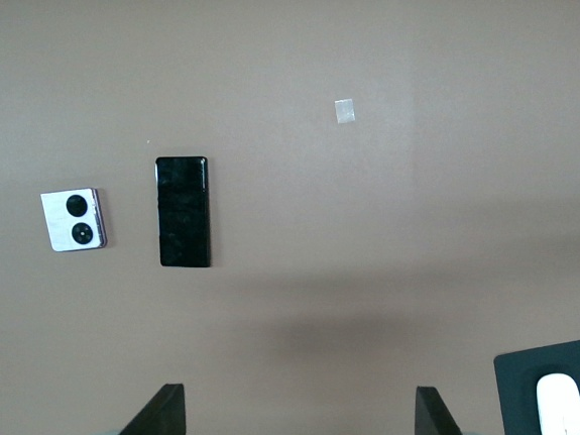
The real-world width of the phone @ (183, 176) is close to 7 centimetres.
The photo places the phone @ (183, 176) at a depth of 54 centimetres.
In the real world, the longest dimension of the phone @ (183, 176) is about 15 centimetres.
